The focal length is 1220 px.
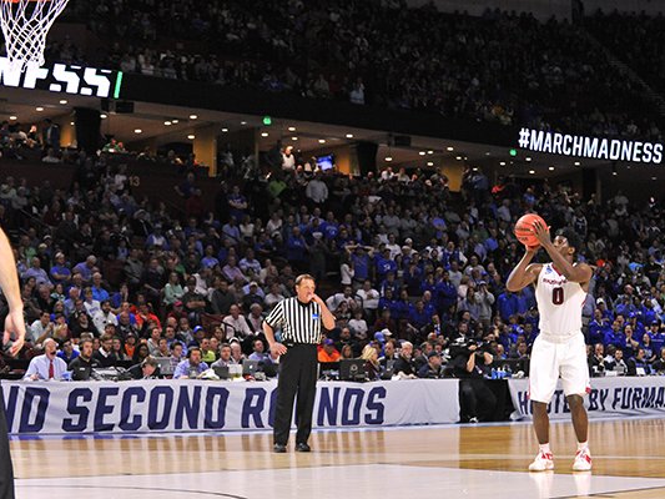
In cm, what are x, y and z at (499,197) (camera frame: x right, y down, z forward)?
(543, -168, 3973)

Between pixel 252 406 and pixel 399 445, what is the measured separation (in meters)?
4.41

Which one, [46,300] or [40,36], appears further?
[46,300]

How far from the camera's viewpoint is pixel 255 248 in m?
29.4

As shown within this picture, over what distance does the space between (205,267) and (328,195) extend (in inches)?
336

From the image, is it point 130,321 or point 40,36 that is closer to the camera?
point 40,36

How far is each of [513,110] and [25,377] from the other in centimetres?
2731

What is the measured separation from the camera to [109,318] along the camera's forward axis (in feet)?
71.7

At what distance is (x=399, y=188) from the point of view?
3629cm

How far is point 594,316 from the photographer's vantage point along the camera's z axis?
30.6m

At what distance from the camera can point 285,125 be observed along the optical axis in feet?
123

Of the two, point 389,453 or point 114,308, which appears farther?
point 114,308

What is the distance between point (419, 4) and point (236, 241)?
2167 cm

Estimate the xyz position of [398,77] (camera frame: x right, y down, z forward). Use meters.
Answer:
(2.15, -5.57, 39.73)

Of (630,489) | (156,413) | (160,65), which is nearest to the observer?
(630,489)

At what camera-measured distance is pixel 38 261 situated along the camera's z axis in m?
22.9

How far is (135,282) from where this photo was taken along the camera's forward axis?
82.5 feet

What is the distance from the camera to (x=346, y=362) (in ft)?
65.4

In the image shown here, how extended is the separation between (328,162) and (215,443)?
84.6ft

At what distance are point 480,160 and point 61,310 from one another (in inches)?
1025

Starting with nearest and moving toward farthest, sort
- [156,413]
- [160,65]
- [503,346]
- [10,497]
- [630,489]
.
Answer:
[10,497] → [630,489] → [156,413] → [503,346] → [160,65]

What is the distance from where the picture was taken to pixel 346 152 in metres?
41.4

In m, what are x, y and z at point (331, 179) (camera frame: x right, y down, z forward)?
(-0.04, -2.01, 34.94)
